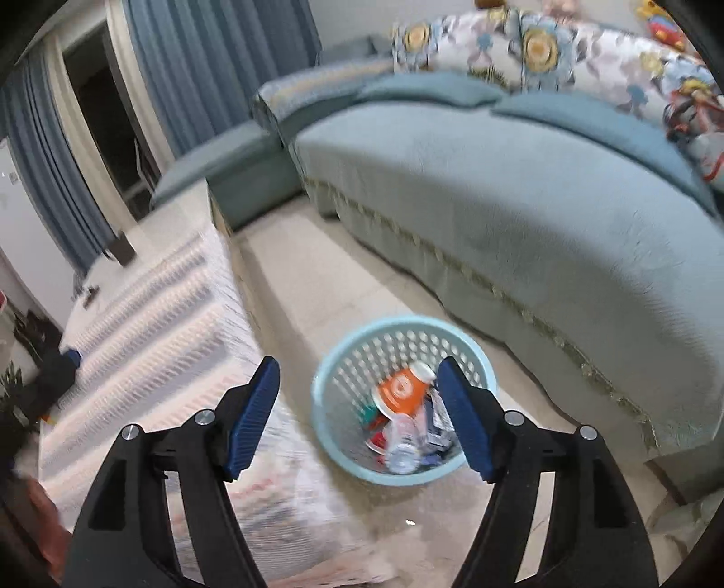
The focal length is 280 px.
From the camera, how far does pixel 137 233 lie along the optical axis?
0.835 metres

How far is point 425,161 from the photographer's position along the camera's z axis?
1.728 ft

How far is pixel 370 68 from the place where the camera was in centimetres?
103.3

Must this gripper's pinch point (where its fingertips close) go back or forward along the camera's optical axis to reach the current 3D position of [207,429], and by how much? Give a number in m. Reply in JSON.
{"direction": "back", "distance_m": 0.062}

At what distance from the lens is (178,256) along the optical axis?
0.524 meters

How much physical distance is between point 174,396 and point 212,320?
0.405ft

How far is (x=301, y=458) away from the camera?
0.701 ft

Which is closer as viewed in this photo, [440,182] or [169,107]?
[440,182]

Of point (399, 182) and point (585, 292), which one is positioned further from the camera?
point (399, 182)

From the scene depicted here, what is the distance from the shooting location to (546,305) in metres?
0.413

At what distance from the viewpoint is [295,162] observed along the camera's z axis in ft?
3.728

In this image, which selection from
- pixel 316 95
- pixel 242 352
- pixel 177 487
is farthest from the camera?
pixel 316 95

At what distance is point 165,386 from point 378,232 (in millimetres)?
712

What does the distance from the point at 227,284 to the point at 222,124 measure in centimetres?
215.1

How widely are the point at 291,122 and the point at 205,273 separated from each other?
0.909 meters

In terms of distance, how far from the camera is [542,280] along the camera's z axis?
0.397 metres

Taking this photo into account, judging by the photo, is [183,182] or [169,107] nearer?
[183,182]

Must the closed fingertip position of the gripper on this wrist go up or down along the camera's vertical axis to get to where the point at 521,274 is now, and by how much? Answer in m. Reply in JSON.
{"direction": "up", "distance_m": 0.071}

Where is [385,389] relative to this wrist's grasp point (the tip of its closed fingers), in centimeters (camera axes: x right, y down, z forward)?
(4.6, 15.1, 39.5)

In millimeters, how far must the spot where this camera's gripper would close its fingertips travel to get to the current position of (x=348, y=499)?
150

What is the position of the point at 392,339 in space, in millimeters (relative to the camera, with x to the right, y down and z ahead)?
(55, 82, 493)

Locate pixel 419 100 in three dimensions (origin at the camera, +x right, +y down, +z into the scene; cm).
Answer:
(20.6, -68.6, 80.1)

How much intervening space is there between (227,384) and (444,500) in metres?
0.472

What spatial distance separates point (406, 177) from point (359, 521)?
60.2cm

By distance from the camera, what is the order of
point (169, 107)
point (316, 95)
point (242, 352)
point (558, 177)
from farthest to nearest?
1. point (169, 107)
2. point (316, 95)
3. point (558, 177)
4. point (242, 352)

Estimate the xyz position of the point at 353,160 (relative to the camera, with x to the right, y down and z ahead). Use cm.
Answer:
(-2.2, -37.3, 72.2)

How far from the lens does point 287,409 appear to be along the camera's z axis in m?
0.254
